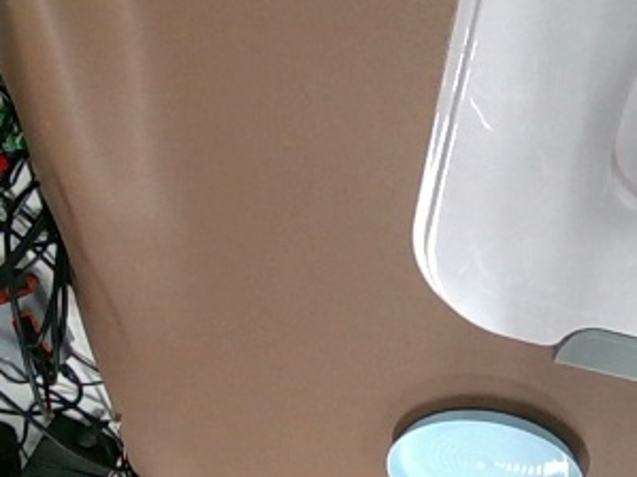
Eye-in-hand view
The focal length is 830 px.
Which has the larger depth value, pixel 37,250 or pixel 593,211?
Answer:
Pixel 37,250
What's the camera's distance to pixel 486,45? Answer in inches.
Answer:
12.6 in
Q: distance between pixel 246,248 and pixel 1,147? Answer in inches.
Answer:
7.7 in
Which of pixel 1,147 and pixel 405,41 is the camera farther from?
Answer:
Pixel 1,147
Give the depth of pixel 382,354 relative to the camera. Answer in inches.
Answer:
27.4 in
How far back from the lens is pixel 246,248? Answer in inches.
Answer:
25.6 in
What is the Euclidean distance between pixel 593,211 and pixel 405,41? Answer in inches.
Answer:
7.5 in
